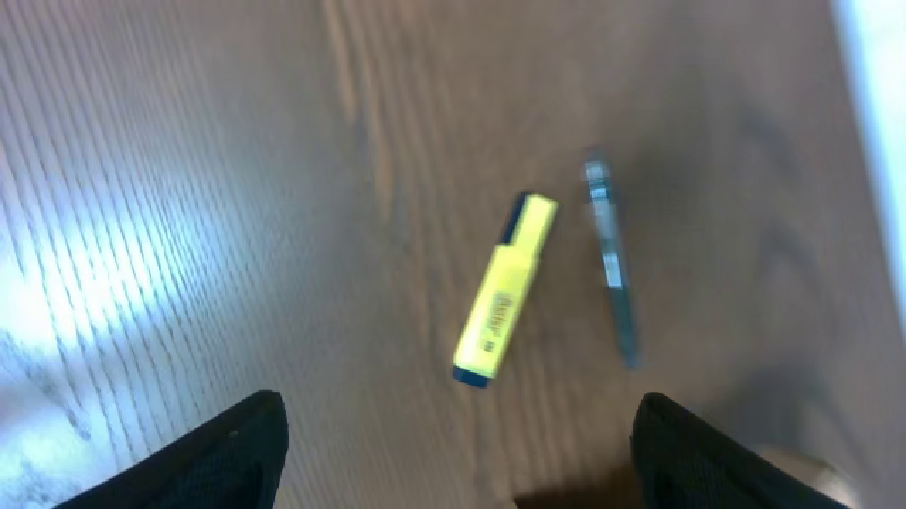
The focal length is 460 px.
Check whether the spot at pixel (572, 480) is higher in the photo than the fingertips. no
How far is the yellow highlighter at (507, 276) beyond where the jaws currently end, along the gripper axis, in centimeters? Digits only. 16.6
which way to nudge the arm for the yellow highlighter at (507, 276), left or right right
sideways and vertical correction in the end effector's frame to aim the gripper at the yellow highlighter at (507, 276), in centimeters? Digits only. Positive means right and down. (3.0, 5.7)
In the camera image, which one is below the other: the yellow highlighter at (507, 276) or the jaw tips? the jaw tips
